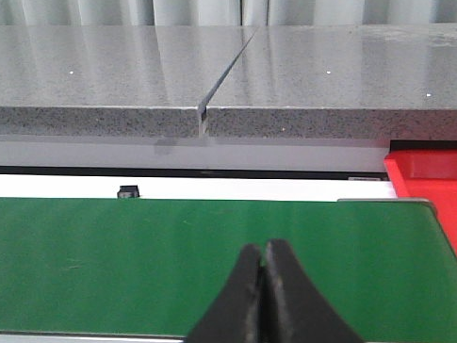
Measured along the approach axis, the fingertips are short of the green conveyor belt by 0.169 meters.
Measured against the claw, the green conveyor belt lies left.
